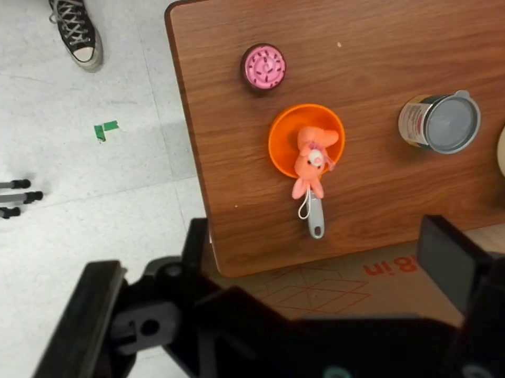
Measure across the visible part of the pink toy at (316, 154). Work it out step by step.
Real size ~ 7.4 cm
Opposite edges: (312, 191), (319, 128)
Size in the image = sqrt((319 - 312)**2 + (191 - 128)**2) = 63 px
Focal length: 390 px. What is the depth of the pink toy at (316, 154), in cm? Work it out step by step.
Distance = focal length * real size / size in the image = 390 * 7.4 / 63 = 45.8 cm
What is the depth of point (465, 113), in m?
0.43
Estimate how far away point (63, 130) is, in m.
1.16
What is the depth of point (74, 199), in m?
1.21
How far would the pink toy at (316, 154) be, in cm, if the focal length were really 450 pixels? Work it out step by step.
Distance = focal length * real size / size in the image = 450 * 7.4 / 63 = 52.9 cm
